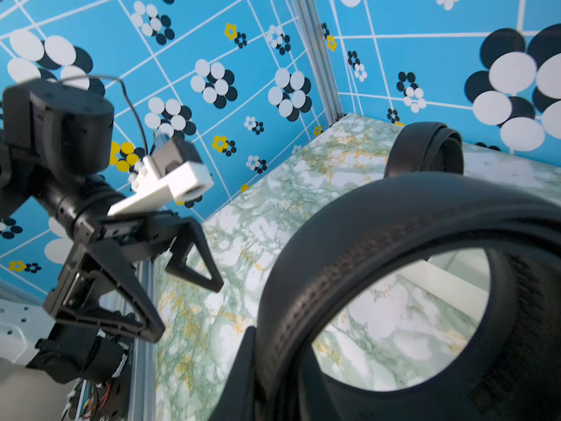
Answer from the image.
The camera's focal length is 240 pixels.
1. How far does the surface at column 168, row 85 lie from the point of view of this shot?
Maybe 22.1in.
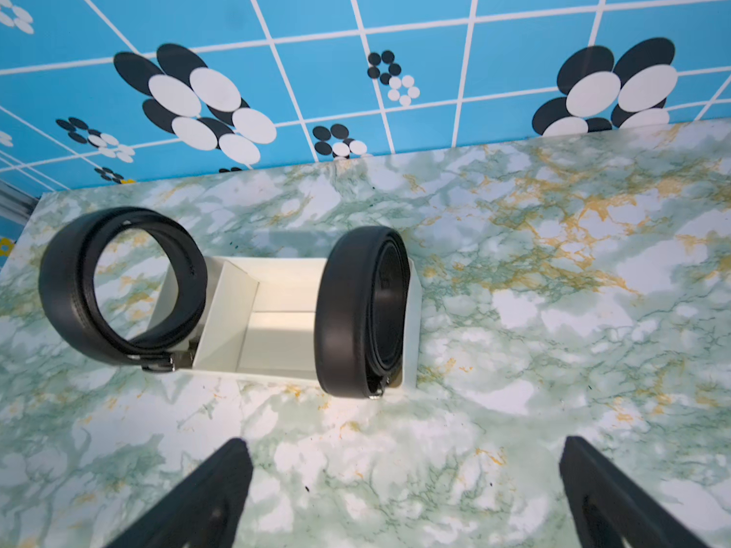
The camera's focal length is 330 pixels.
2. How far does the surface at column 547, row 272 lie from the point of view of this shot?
Maybe 13.7in.
